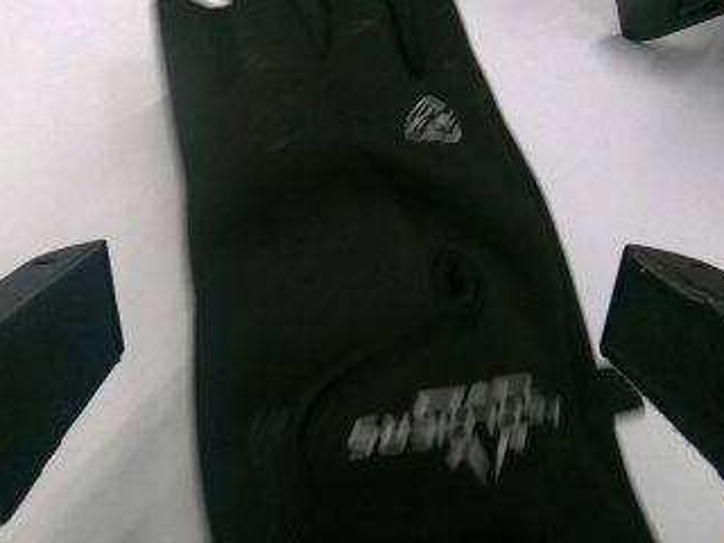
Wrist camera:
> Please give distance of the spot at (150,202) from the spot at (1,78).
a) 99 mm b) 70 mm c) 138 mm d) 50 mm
b
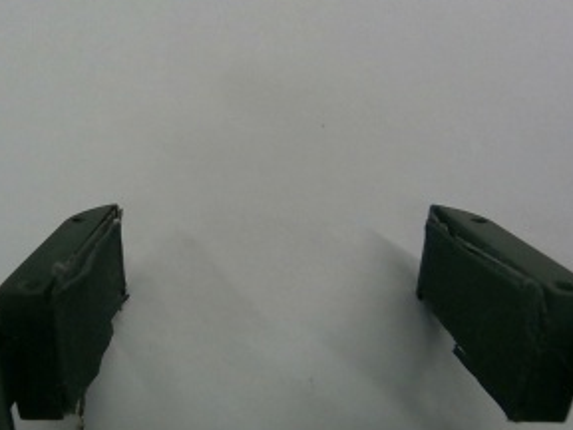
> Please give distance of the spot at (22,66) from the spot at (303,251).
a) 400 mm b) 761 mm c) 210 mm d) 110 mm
d
